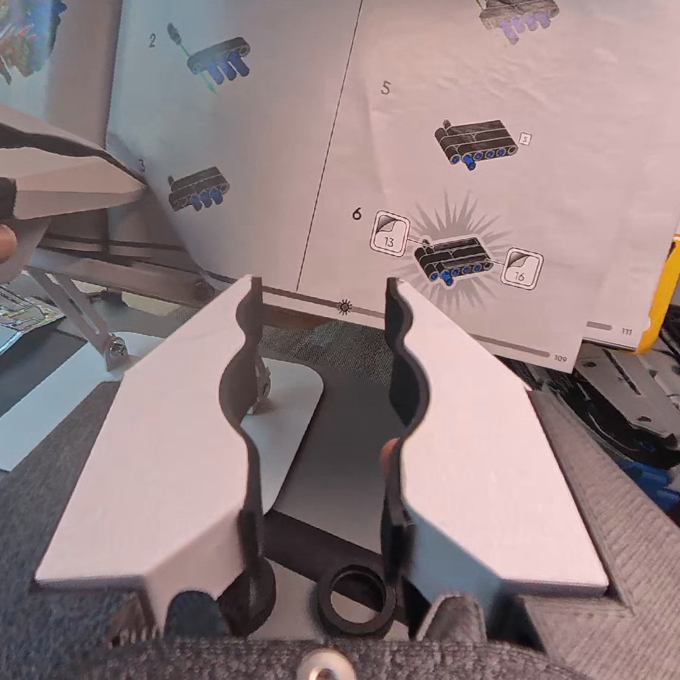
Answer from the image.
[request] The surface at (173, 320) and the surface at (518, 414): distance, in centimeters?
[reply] roughly 46.6 centimeters
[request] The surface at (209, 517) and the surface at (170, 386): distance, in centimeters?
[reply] roughly 3.1 centimeters
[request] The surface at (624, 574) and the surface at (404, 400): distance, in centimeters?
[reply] roughly 5.0 centimeters
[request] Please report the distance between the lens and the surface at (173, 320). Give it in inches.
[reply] roughly 20.0 inches
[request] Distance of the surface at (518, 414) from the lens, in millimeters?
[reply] roughly 88 millimeters
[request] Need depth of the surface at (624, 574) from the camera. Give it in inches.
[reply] roughly 2.5 inches
